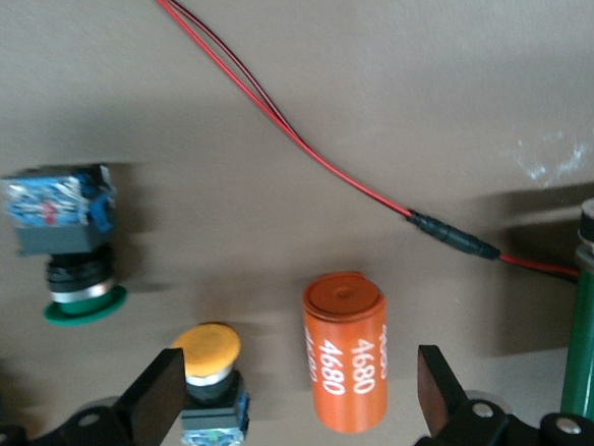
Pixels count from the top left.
Input: If the robot pushed the orange cylinder at pixel (344, 308) sideways toward the yellow-capped button at pixel (211, 346), would it push to the right or left, as seen by the camera?
Output: Left
Input: In the camera image, which way should you not move to go from the yellow-capped button at pixel (211, 346) toward the orange cylinder at pixel (344, 308), left or right?
Output: Left
